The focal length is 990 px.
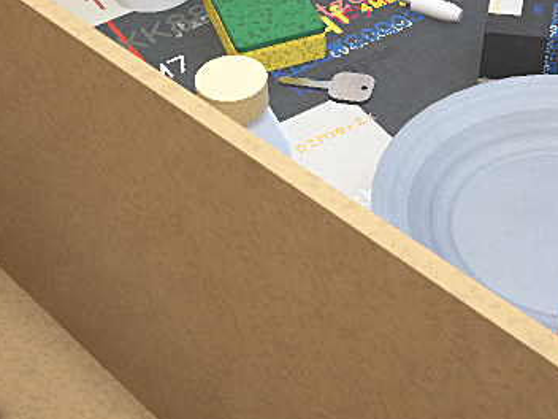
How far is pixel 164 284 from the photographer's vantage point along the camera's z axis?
34.5 centimetres

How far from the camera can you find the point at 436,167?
0.543 m

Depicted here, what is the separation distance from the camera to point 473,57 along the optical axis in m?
0.626

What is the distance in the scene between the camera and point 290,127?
23.23 inches
